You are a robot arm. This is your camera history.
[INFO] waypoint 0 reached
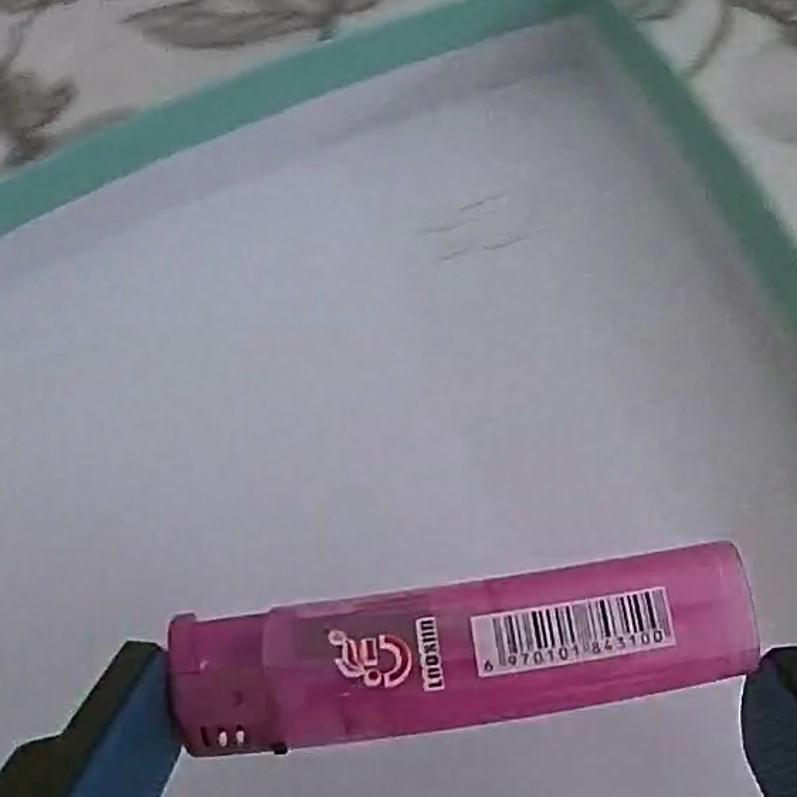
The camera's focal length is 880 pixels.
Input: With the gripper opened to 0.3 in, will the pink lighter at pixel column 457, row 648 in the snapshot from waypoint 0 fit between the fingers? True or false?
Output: false
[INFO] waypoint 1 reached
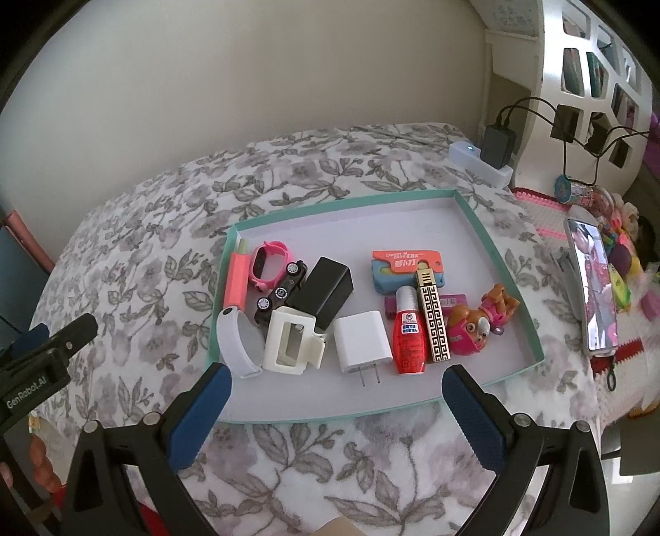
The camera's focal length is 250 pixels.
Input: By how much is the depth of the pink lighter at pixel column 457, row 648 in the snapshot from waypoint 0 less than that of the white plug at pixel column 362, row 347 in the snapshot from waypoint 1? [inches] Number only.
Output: 3.3
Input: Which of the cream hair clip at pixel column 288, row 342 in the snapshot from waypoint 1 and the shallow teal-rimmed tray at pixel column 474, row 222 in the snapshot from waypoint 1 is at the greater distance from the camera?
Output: shallow teal-rimmed tray
